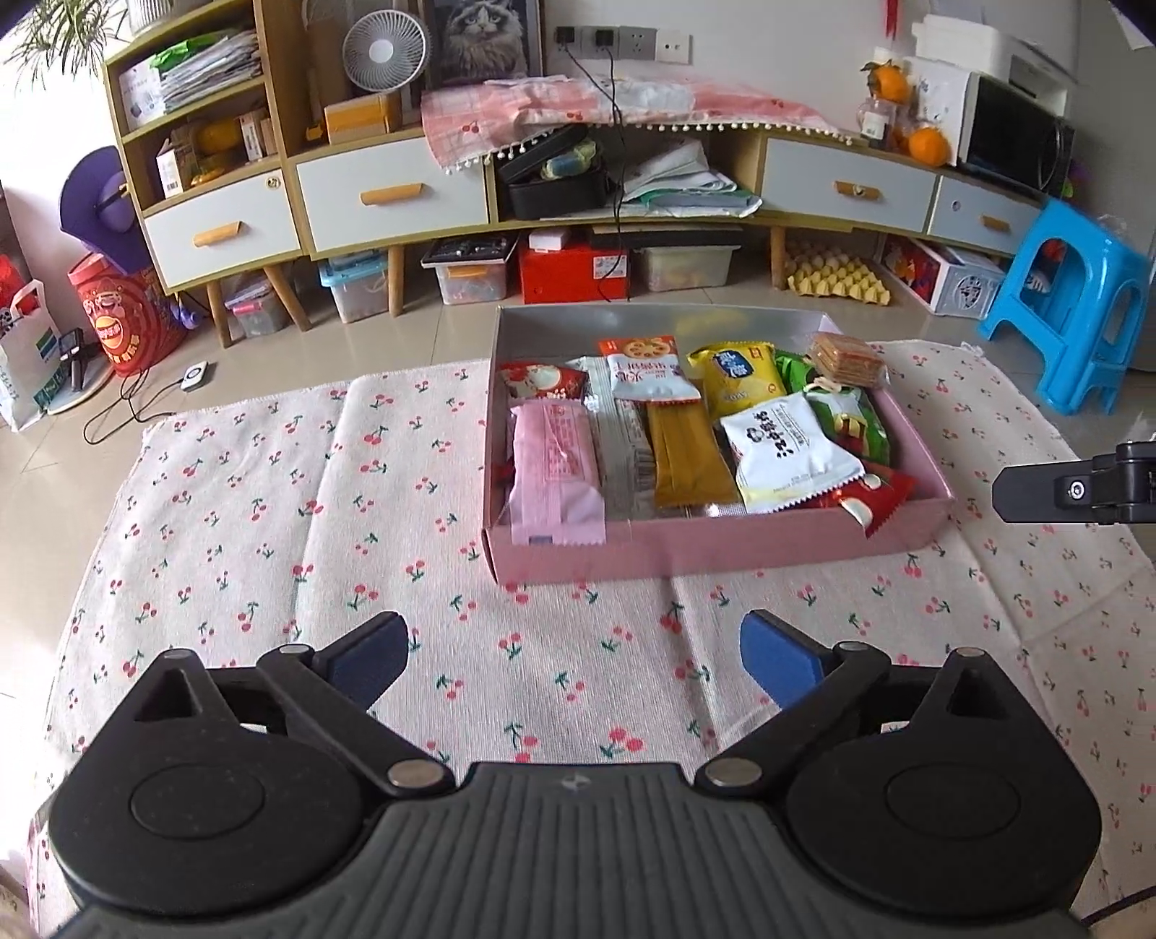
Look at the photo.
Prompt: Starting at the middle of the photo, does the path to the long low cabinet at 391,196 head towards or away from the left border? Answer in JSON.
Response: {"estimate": "towards"}

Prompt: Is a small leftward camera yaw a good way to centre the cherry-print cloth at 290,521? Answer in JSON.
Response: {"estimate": "yes"}

